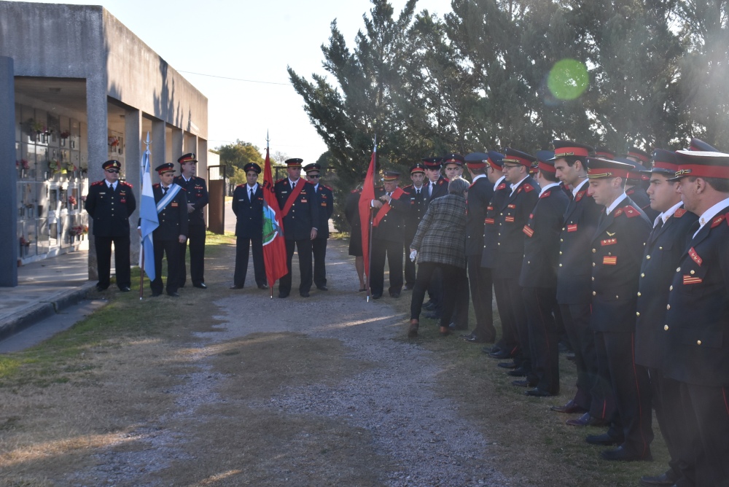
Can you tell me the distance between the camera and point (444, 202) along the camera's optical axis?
8461 millimetres

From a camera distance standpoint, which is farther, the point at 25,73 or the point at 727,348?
the point at 25,73

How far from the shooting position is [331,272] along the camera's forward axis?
15148mm

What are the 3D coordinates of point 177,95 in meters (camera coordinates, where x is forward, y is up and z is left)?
(20.12, 3.97, 5.00)

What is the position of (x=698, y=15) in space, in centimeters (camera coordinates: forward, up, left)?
(1238, 375, -549)

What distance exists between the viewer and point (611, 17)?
1345cm

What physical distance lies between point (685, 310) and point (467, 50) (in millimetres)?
14057

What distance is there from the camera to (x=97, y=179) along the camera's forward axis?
1241cm

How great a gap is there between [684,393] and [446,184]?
6.79 metres

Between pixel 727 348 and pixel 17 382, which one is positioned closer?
pixel 727 348

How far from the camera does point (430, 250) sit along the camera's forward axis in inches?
328

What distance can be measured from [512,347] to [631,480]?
3.15m

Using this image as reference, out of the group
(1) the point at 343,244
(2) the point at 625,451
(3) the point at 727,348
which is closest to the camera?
(3) the point at 727,348

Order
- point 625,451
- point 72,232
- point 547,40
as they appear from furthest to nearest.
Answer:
point 72,232 → point 547,40 → point 625,451

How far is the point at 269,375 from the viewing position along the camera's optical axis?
669cm

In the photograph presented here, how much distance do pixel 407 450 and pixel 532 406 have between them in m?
1.39

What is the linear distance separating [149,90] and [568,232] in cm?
1286

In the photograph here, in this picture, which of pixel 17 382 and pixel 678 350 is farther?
pixel 17 382

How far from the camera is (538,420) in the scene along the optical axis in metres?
5.41

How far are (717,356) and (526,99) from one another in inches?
471

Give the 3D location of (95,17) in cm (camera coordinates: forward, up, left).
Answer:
(1237, 372, 441)

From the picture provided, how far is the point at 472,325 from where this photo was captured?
9234 millimetres

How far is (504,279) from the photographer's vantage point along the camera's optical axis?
705cm
